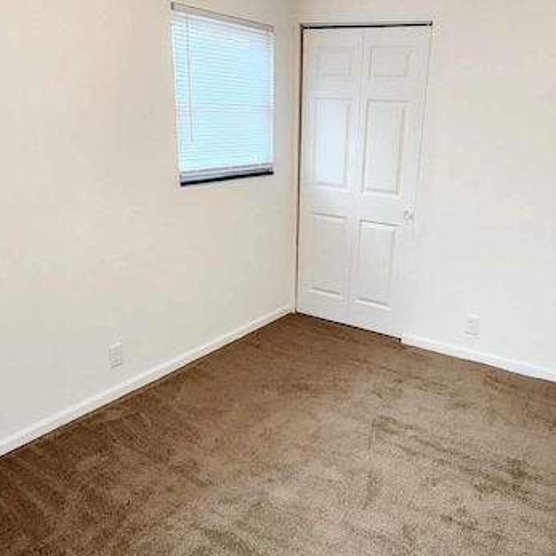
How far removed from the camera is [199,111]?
313 cm

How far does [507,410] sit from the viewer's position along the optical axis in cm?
284

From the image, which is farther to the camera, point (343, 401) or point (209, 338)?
point (209, 338)

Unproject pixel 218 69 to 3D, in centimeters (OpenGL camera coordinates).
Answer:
(-32, 119, -322)

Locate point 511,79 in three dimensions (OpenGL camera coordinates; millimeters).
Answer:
(1323, 1110, -2976)

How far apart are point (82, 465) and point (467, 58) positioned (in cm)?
295

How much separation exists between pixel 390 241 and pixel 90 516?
247cm

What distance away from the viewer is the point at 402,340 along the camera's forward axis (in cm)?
373

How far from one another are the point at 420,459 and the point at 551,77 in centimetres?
214

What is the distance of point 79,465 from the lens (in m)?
2.43

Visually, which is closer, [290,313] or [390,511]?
[390,511]

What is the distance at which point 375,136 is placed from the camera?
3569 mm

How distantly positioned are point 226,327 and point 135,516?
1.70 meters

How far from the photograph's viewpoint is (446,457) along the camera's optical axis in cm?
245

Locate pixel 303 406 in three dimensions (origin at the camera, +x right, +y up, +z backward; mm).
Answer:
(151, -705, -2910)

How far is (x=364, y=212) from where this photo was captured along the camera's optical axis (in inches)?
147

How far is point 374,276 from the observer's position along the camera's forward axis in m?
3.82

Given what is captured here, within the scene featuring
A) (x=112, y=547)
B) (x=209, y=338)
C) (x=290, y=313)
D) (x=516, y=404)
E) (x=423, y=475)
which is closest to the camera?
(x=112, y=547)

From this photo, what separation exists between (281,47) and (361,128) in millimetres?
736

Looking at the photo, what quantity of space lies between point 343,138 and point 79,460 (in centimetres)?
254

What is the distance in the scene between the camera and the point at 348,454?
2.48m

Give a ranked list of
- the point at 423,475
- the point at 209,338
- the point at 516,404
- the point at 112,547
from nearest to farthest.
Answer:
the point at 112,547, the point at 423,475, the point at 516,404, the point at 209,338

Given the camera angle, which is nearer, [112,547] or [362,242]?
[112,547]
